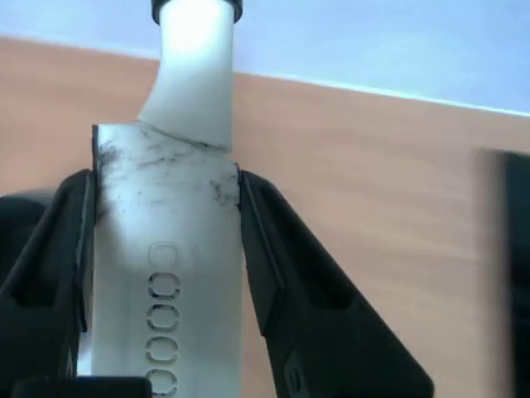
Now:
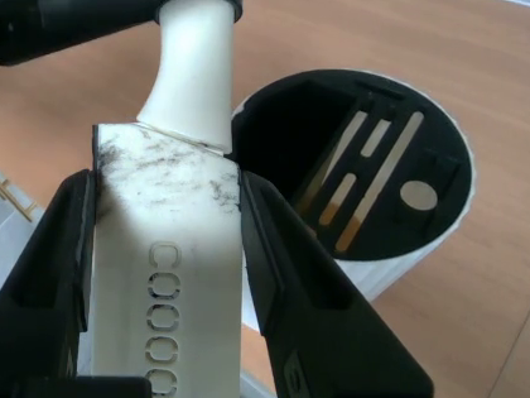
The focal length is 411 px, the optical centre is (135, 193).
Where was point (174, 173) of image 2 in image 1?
moved
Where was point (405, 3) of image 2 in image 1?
hidden
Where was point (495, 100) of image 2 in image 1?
[245, 153]
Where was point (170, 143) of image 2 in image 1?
moved
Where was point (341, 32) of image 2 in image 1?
[123, 111]
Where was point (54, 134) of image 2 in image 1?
out of view
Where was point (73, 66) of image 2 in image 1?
out of view
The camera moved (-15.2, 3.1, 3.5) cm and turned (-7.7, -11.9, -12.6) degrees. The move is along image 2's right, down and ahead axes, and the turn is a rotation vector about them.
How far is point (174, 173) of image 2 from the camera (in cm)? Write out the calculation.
In image 1: it moved, so can't triangulate
Depth ≈ 12.7 cm
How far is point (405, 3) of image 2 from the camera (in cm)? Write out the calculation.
In image 1: hidden, so can't triangulate
Depth ≈ 62.8 cm
